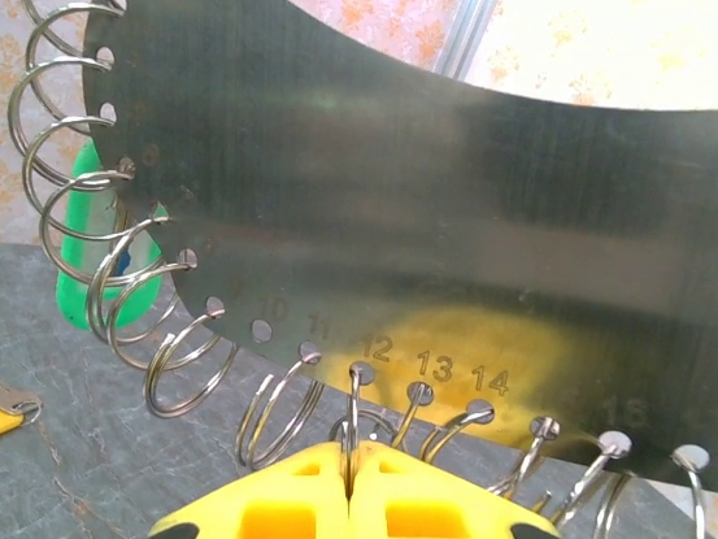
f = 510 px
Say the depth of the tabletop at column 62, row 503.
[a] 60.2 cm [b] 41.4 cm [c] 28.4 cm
[c]
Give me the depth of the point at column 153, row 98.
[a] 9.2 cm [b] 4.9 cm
[a]
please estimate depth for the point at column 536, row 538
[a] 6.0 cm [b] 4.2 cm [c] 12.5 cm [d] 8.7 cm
[a]
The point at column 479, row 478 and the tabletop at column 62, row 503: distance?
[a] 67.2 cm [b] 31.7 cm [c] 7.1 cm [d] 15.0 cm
[b]
